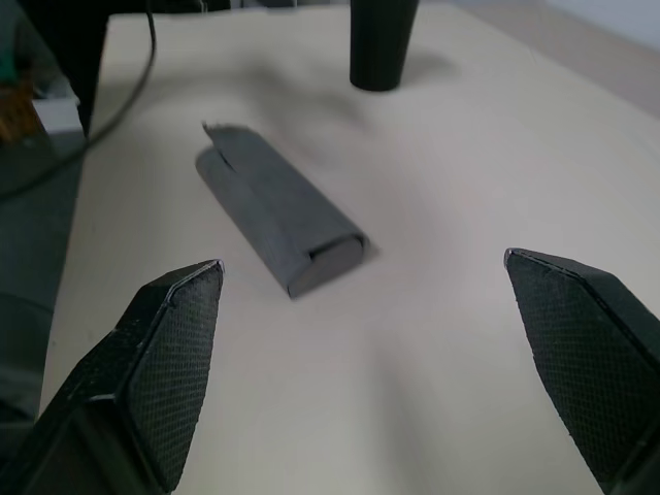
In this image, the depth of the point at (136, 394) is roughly 5.8 centimeters.
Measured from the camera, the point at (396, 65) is 45.0 centimeters away.
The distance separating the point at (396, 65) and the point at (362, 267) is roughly 28.6 centimeters.
